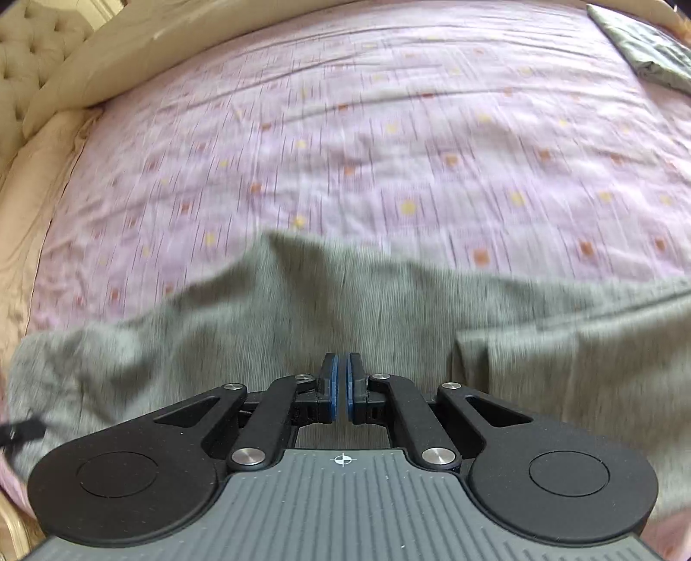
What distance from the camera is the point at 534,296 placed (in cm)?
16.3

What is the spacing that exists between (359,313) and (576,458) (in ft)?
0.433

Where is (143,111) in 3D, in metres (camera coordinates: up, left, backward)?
(0.309, 0.345, -0.413)

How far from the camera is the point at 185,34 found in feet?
1.337

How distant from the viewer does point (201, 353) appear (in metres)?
0.182

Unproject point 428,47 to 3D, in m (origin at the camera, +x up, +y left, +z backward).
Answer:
(0.281, -0.097, -0.285)

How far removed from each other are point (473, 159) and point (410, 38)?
22.6cm

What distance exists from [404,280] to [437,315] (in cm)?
2.8

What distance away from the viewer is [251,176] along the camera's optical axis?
0.260 metres

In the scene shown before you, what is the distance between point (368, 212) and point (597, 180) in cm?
18.9

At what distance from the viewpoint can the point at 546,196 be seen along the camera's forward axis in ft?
0.625

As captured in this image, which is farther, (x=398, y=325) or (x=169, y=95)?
(x=169, y=95)

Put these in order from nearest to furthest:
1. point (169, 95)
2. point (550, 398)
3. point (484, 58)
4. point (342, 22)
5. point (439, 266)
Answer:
point (550, 398)
point (439, 266)
point (484, 58)
point (342, 22)
point (169, 95)

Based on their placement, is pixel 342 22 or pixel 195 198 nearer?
pixel 195 198

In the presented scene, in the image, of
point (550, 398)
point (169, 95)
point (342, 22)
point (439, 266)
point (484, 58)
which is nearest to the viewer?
point (550, 398)

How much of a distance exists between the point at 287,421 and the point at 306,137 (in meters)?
0.255

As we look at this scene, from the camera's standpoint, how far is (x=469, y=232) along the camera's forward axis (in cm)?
19.5

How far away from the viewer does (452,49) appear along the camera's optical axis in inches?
10.86

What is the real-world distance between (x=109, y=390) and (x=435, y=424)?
0.251 meters

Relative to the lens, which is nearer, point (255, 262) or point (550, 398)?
point (550, 398)

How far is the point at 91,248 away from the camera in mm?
304

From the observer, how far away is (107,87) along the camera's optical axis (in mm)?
454

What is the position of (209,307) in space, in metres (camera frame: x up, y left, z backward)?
(-0.011, 0.087, -0.196)
